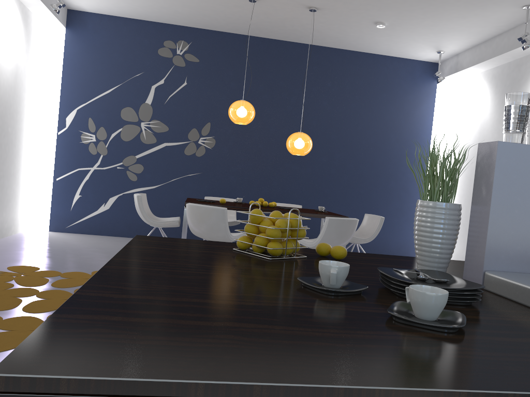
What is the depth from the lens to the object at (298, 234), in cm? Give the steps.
Edges: (290, 234), (306, 232)
Actual size parallel to the image plane ~ 5.6 cm
Size in the image = sqrt((306 - 290)**2 + (234 - 232)**2) = 16 px
Focal length ~ 460 px
Depth = focal length * actual size / size in the image = 460 * 5.6 / 16 = 161.0 cm
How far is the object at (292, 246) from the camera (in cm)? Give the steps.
Edges: (290, 237), (290, 254)
Actual size parallel to the image plane ~ 6.0 cm
Size in the image = 254 - 237 = 17 px
Depth = focal length * actual size / size in the image = 460 * 6.0 / 17 = 162.4 cm
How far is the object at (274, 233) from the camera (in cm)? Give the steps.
Edges: (265, 233), (281, 233)
Actual size parallel to the image plane ~ 5.3 cm
Size in the image = 281 - 265 = 16 px
Depth = focal length * actual size / size in the image = 460 * 5.3 / 16 = 152.4 cm
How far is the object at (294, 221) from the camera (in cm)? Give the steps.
Edges: (292, 212), (297, 228)
Actual size parallel to the image plane ~ 5.9 cm
Size in the image = sqrt((297 - 292)**2 + (228 - 212)**2) = 17 px
Depth = focal length * actual size / size in the image = 460 * 5.9 / 17 = 159.6 cm
